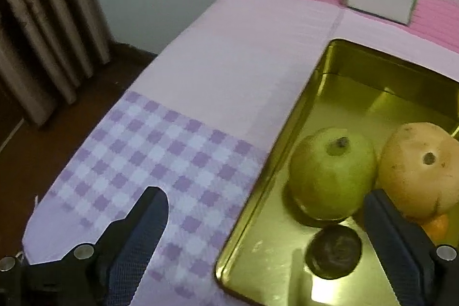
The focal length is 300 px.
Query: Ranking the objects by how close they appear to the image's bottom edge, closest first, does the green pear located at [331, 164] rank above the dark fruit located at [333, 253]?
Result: no
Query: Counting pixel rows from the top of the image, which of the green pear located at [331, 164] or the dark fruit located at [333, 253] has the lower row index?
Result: the green pear
